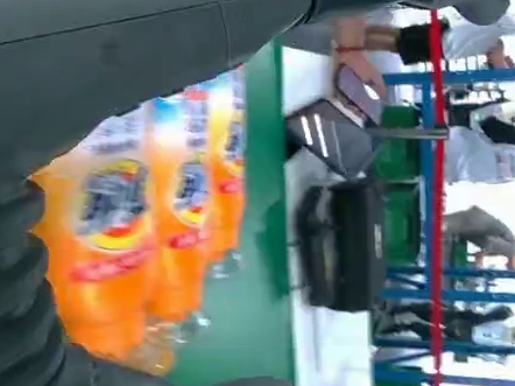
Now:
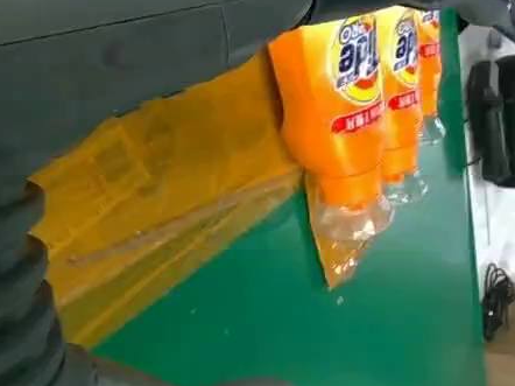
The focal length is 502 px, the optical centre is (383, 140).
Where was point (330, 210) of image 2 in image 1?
hidden
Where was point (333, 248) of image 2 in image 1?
out of view
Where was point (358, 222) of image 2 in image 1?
hidden
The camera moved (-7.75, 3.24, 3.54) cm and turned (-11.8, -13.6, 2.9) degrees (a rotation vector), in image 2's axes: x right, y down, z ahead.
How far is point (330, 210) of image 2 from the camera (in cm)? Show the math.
Same point in image 1: hidden, so can't triangulate
Depth by eye ≈ 40.5 cm
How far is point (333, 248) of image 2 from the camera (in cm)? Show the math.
Same point in image 1: out of view, so can't triangulate
Depth by eye ≈ 43.5 cm
